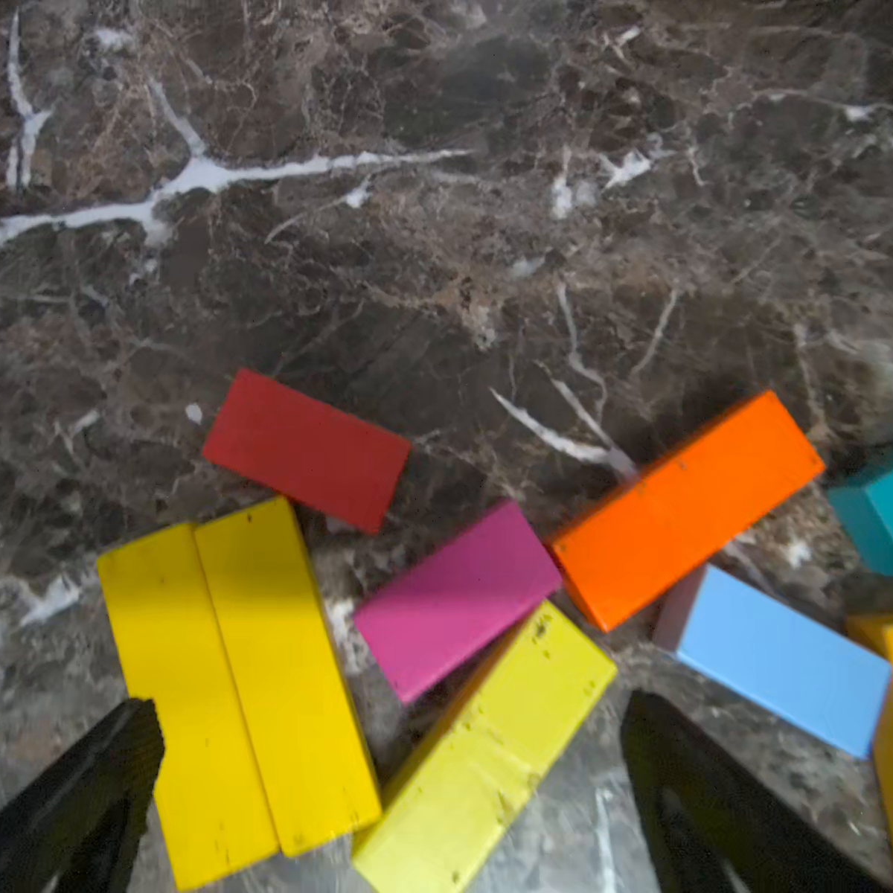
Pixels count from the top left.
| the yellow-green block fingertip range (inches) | 2.8 |
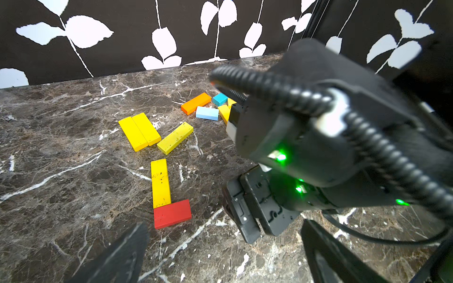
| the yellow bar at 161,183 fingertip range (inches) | 9.3 |
